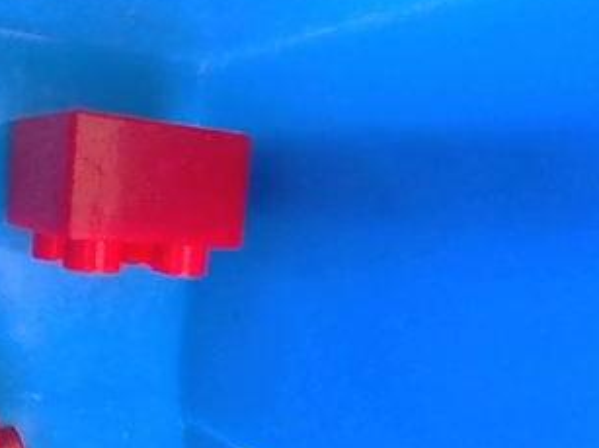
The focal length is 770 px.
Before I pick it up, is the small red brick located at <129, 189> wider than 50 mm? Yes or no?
No.
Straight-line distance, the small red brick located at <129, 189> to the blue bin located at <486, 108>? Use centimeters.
5.2 cm.
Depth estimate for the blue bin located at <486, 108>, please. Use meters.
0.096 m.
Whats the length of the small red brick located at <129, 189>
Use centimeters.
4.1 cm.
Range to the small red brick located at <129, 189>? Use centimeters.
11.5 cm.
